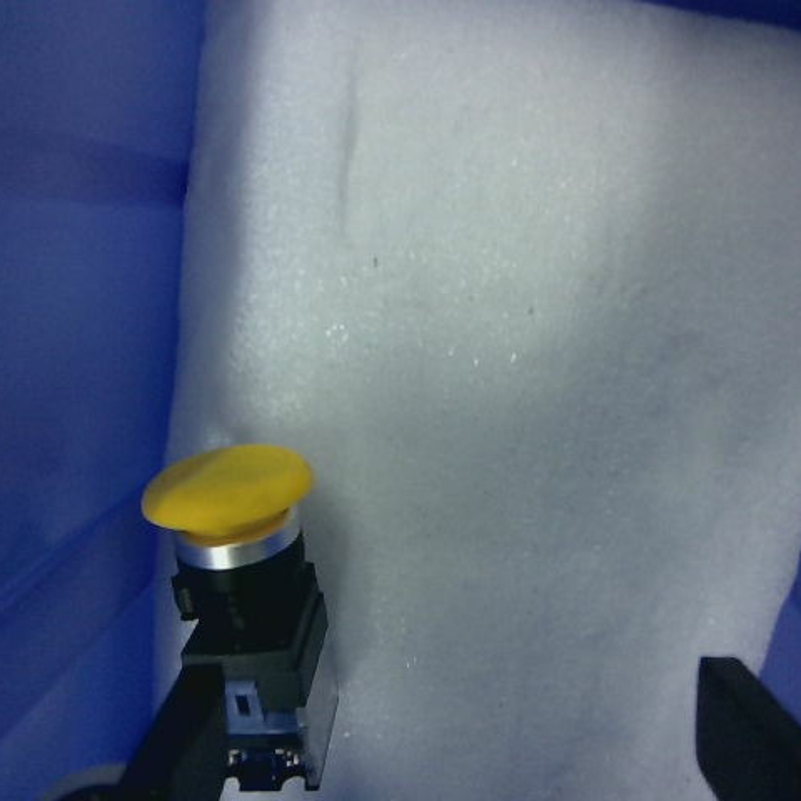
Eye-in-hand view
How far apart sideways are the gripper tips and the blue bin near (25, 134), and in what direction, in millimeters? It comes to 74 mm to the left.
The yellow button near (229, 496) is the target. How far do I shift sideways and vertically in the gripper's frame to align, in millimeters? Go 50 mm to the left and 35 mm up.
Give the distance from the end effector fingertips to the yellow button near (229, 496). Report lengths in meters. Something like 0.063 m.
